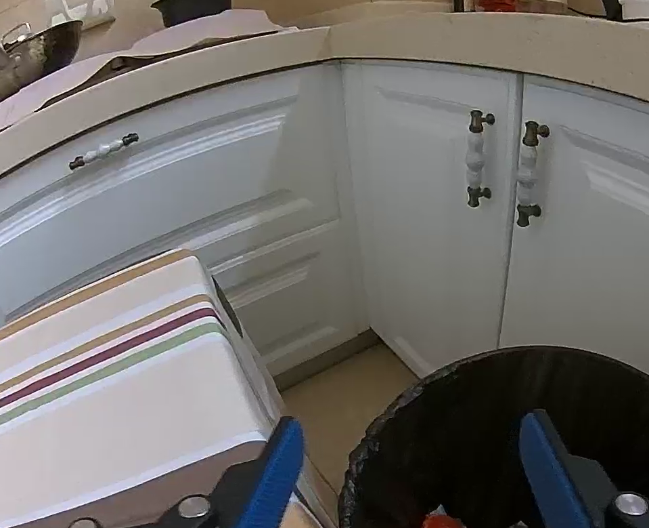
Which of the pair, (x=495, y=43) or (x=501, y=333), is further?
(x=501, y=333)

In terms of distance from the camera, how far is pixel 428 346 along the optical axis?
30.11 inches

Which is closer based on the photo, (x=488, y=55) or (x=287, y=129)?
(x=488, y=55)

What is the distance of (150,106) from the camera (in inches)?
23.14

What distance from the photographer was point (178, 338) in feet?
0.870

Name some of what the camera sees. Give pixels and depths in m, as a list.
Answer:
- black-lined bin [541,366]: 0.284 m
- striped cloth [67,406]: 0.228 m
- white cabinets [642,216]: 0.291 m

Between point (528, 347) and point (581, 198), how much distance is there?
0.584 ft

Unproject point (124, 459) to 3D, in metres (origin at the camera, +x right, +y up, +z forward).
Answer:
(-0.113, -0.097, 0.186)

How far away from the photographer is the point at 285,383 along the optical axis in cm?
96.9

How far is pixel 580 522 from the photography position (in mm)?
58

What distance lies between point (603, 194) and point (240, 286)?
2.154 ft

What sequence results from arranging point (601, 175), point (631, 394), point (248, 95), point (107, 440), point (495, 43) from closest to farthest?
point (107, 440), point (631, 394), point (601, 175), point (495, 43), point (248, 95)

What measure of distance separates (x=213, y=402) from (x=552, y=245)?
0.382 meters

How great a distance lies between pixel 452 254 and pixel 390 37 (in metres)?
0.330

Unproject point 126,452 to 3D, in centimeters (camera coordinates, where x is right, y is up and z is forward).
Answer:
(-11.2, -9.5, 19.0)

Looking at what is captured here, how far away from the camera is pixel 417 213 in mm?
639

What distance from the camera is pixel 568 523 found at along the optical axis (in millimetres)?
63

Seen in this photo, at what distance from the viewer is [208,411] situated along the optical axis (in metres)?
0.207
